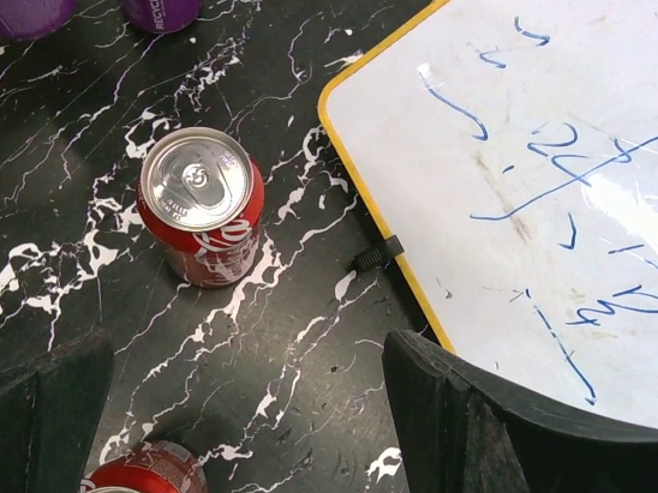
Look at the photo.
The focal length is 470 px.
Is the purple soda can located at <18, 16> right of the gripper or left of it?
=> left
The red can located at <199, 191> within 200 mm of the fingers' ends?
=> Yes
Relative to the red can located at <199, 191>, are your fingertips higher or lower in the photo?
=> Lower
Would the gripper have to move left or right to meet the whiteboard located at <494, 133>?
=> right
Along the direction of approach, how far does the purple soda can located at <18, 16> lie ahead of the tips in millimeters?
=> 230
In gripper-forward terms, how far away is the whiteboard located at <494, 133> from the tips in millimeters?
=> 169
